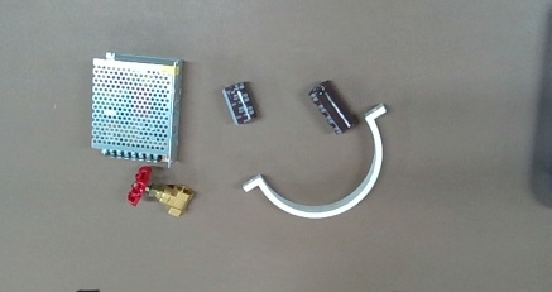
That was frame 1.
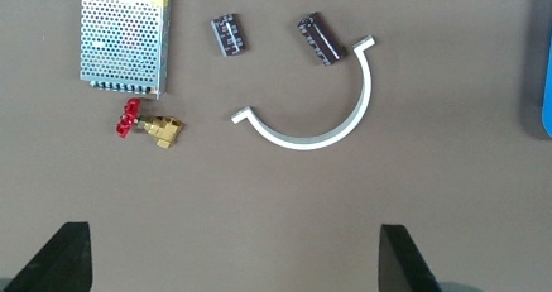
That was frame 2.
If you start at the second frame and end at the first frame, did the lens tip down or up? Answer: up
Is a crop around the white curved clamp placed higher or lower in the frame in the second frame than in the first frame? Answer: higher
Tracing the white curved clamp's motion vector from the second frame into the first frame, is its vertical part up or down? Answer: down
